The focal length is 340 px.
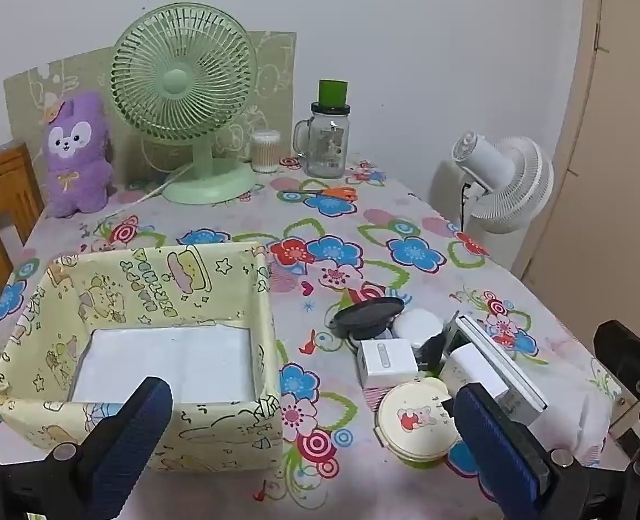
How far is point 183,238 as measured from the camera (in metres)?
0.440

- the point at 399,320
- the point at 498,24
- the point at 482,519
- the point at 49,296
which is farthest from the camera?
the point at 498,24

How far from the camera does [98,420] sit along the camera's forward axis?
0.450 feet

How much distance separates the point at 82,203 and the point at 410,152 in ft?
2.542

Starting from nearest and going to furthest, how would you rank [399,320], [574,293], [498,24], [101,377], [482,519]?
[482,519] → [101,377] → [399,320] → [498,24] → [574,293]

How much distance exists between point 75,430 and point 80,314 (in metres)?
0.160

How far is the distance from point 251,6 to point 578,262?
4.377ft

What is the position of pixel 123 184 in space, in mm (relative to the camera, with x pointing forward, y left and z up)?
(592, 391, 159)

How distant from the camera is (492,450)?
7.4cm

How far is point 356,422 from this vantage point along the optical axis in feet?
0.823

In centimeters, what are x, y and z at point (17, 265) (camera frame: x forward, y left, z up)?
(37.0, 46.3, 0.2)

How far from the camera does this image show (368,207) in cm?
55.3

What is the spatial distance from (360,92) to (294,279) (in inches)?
21.03

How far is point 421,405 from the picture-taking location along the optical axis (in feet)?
0.842

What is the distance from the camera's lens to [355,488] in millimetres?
205

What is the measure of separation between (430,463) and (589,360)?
0.262 m

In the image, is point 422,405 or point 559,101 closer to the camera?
point 422,405

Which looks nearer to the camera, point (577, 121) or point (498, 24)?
point (498, 24)

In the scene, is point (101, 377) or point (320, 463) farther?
point (101, 377)

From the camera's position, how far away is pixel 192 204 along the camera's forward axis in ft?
1.732

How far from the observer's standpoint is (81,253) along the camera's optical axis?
15.95 inches

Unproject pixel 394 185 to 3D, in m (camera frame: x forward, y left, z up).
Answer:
(0.641, -0.144, 0.146)

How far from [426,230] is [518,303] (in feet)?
0.610
